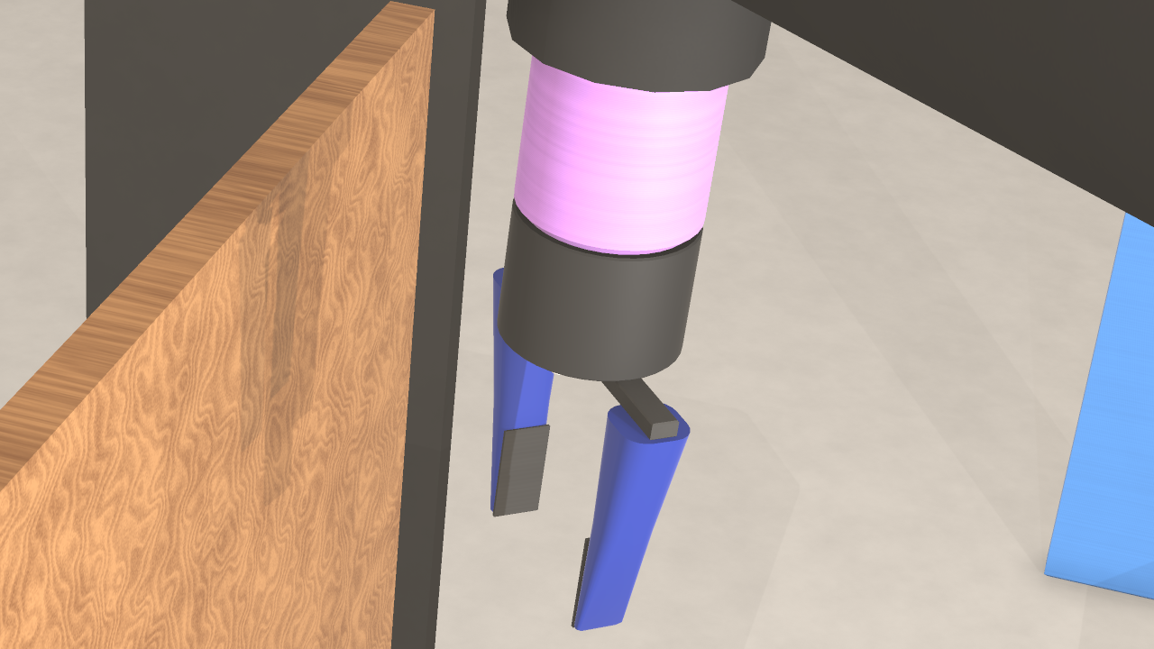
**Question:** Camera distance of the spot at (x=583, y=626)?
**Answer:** About 80.0 cm

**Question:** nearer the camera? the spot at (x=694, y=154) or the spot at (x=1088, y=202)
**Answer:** The spot at (x=694, y=154)

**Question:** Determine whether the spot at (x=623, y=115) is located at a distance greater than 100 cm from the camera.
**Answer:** No

